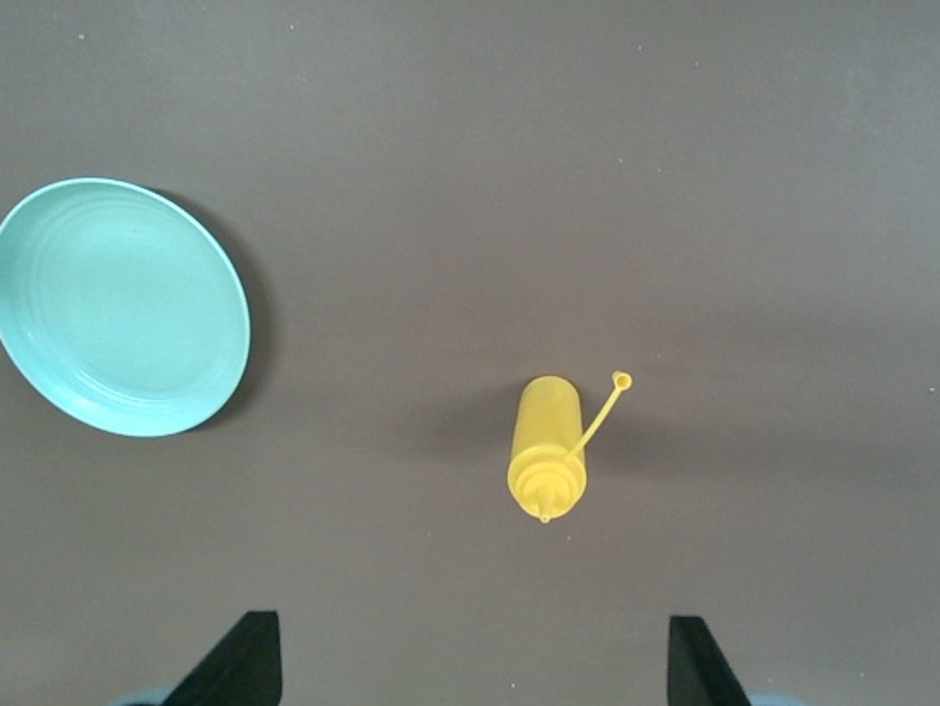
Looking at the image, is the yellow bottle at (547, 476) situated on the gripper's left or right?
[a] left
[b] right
[b]

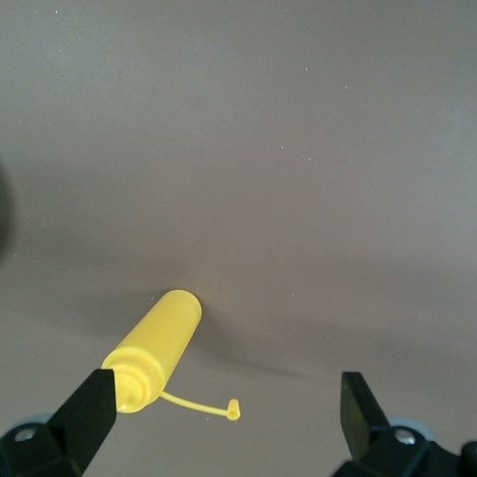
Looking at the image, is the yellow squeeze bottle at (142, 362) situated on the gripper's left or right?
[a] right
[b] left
[b]

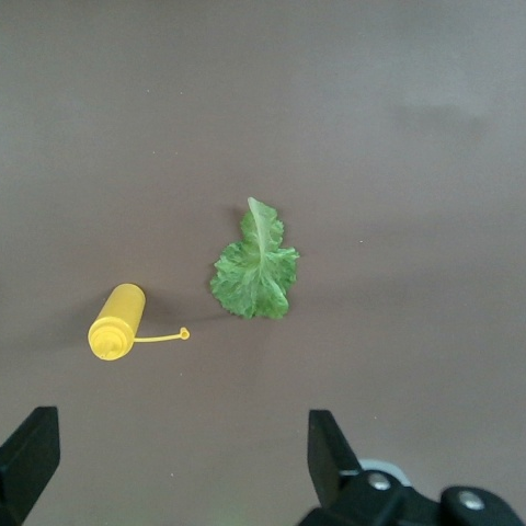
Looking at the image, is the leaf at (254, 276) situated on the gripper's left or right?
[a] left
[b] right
[b]

